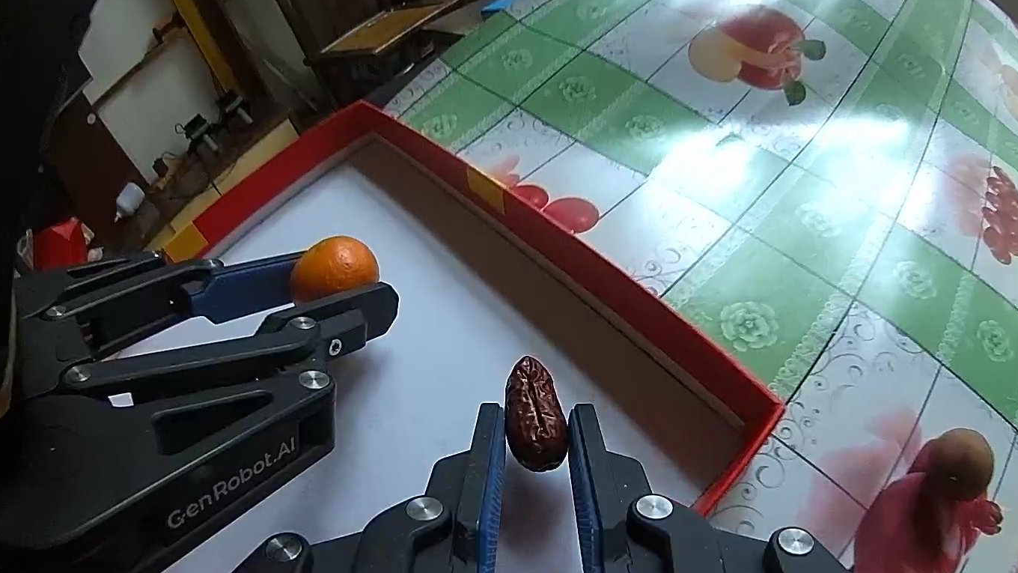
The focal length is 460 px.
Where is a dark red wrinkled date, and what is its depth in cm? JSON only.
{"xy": [534, 423], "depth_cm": 11.8}
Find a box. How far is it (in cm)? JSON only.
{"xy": [673, 340], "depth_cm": 13.6}
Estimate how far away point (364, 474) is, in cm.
14.0
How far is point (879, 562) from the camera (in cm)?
9.5
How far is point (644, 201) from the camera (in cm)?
19.9
